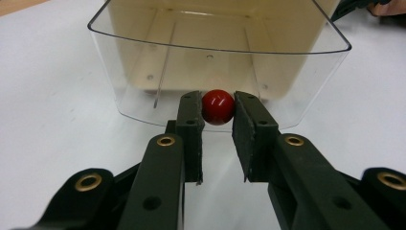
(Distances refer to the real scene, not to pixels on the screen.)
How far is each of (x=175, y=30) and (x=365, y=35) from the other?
26.0 cm

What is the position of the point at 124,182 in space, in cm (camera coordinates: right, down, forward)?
(-2.6, 2.3, 6.9)

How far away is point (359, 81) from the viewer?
0.219m

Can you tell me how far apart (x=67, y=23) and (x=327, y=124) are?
0.302 metres

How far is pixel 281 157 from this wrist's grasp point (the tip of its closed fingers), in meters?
0.047

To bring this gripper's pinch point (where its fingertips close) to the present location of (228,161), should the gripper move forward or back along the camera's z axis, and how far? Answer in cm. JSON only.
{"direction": "forward", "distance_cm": 3.4}

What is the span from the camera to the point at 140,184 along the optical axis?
5.6 centimetres

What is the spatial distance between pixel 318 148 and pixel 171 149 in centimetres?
13.6

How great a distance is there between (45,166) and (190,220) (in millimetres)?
102

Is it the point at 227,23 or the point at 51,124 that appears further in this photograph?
the point at 227,23

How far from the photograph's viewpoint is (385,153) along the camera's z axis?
0.537 ft

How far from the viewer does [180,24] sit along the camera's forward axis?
25.6 centimetres

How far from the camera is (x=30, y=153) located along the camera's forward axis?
0.141m

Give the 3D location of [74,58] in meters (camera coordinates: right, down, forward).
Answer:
(-0.128, -0.057, 0.207)

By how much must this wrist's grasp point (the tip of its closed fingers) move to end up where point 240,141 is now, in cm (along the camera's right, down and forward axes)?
(0.8, 0.5, -1.5)

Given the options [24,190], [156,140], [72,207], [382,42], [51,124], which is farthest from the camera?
[382,42]

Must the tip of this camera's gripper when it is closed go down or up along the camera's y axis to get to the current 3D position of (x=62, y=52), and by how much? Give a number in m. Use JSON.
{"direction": "up", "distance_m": 0.071}

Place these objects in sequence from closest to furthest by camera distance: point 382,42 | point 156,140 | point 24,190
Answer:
point 156,140
point 24,190
point 382,42

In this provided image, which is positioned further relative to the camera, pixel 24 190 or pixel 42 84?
pixel 42 84

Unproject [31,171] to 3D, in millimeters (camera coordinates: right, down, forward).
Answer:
(-110, 37, 133)

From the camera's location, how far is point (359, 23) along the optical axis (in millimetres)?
306

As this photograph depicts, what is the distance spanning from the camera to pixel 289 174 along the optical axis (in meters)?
0.064

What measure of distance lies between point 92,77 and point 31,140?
0.233ft

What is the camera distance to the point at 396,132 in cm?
17.8

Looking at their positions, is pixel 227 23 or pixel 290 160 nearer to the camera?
pixel 290 160

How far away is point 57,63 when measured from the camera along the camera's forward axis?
0.200 m

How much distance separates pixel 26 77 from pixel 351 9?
1.278ft
